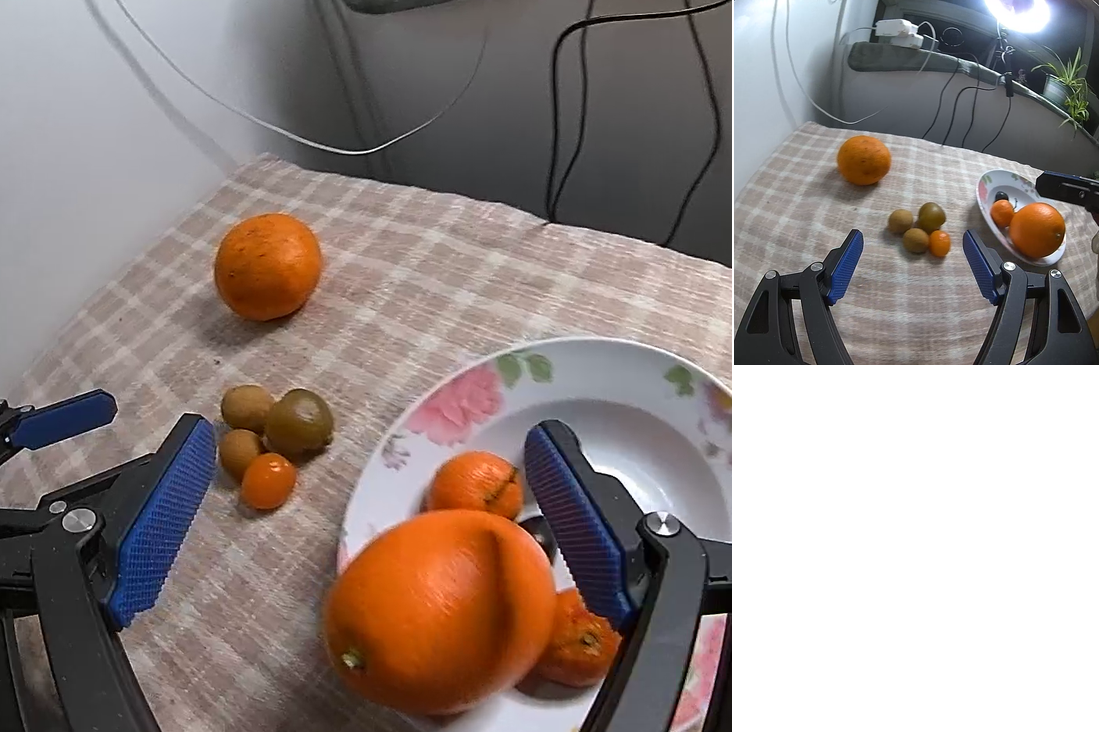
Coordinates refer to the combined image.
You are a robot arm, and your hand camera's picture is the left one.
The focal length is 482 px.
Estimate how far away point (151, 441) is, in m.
0.263
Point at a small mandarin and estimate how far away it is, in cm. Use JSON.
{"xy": [477, 482], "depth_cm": 16.5}
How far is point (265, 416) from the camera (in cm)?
24.6
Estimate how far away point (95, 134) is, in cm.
36.3
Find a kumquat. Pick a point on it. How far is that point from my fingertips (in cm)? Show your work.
Where the fingertips would meet: at (370, 429), depth ≈ 12.9 cm
Kumquat: at (268, 479), depth ≈ 21.1 cm
Ahead = object depth - fingertip depth = 21.1 - 12.9 = 8.2 cm
Right of the fingertips ≈ -4.7 cm
Down from the fingertips ≈ 4.9 cm
Total distance = √(ahead² + right² + down²) = √(8.2² + (-4.7)² + 4.9²) = 10.6 cm
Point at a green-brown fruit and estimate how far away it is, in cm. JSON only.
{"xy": [299, 423], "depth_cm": 22.5}
